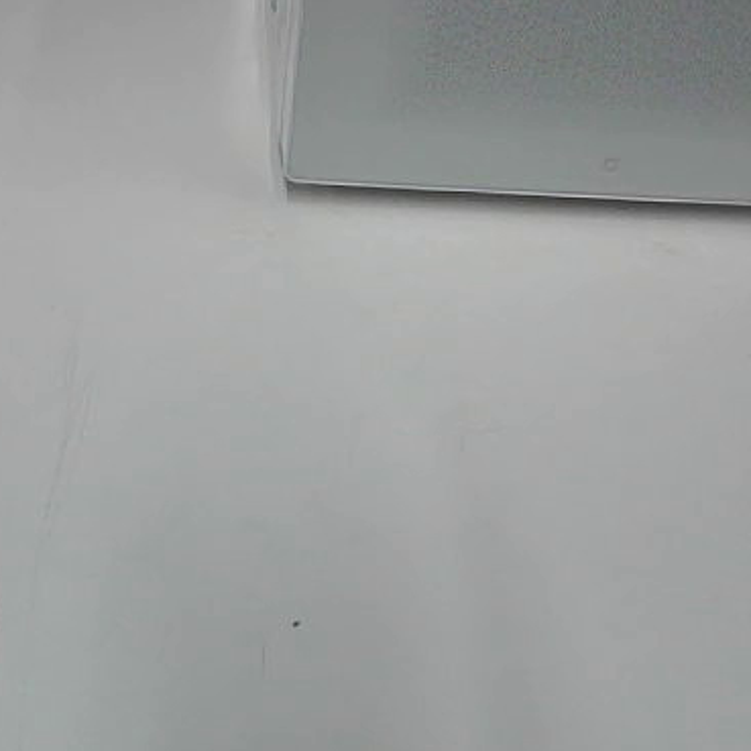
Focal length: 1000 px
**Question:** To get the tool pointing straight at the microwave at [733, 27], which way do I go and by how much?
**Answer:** 14.4 centimetres right, then 2.8 centimetres up

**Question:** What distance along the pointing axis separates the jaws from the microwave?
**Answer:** about 31.6 centimetres

